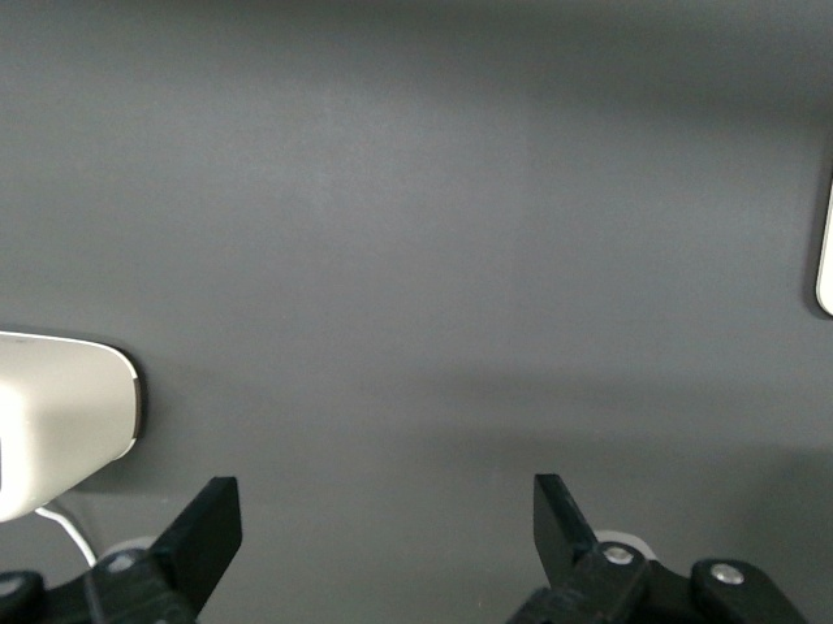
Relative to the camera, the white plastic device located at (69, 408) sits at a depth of 44.6cm.
